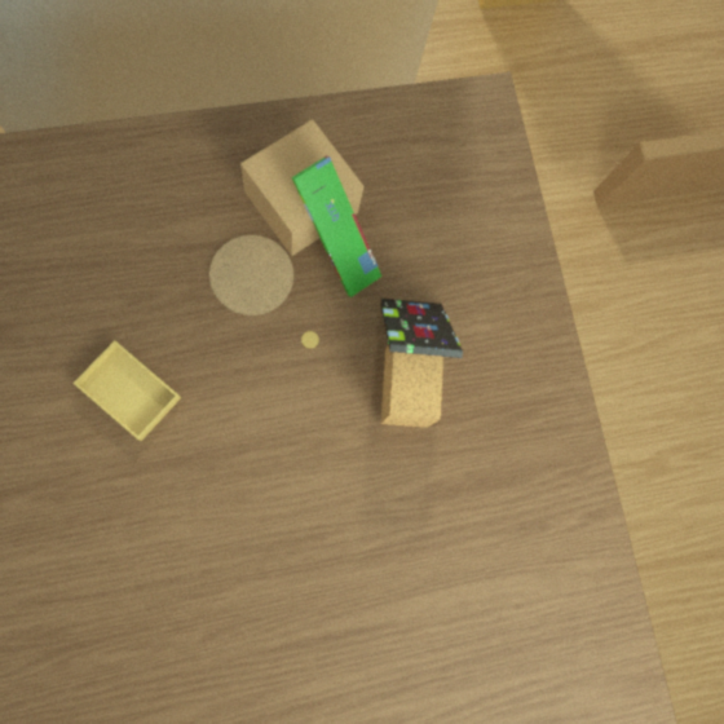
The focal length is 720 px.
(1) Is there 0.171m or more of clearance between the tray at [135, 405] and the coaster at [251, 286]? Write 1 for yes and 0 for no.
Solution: 0
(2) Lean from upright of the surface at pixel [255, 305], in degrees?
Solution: 90°
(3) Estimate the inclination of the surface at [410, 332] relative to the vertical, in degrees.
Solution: 35°
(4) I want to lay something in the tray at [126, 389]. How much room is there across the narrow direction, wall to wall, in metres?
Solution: 0.060m
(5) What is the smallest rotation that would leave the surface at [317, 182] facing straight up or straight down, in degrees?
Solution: 44°
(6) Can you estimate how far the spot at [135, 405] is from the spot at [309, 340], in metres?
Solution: 0.210m
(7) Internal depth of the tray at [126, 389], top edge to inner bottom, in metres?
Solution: 0.015m
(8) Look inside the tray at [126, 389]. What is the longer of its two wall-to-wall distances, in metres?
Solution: 0.091m
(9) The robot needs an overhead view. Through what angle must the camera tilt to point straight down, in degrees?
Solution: 13°
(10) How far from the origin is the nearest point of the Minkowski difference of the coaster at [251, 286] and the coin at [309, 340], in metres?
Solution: 0.045m
